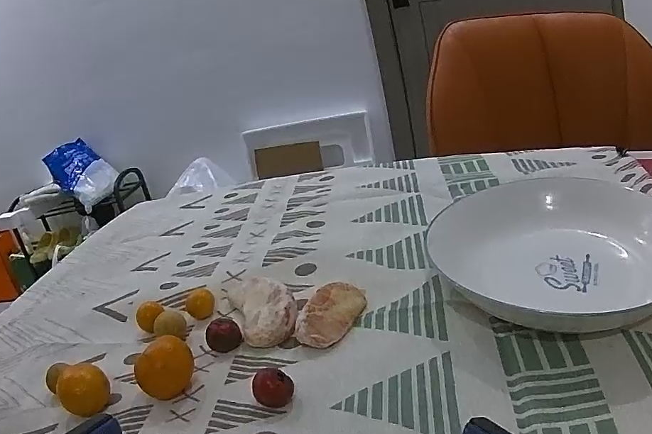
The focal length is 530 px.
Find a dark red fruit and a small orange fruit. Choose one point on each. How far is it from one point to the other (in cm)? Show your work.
Dark red fruit: at (224, 335), depth ≈ 37.7 cm
Small orange fruit: at (165, 367), depth ≈ 33.6 cm
Gap across the image ≈ 3.9 cm
Depth gap = 37.7 - 33.6 = 4.1 cm
Total distance = √(gap across the image² + depth gap²) = √(3.9² + 4.1²) = 5.7 cm
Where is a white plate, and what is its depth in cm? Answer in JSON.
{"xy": [571, 255], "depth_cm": 37.1}
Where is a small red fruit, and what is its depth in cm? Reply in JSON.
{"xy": [271, 386], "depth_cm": 31.1}
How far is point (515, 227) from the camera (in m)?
0.412
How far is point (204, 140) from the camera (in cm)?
195.6
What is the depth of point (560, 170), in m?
0.519
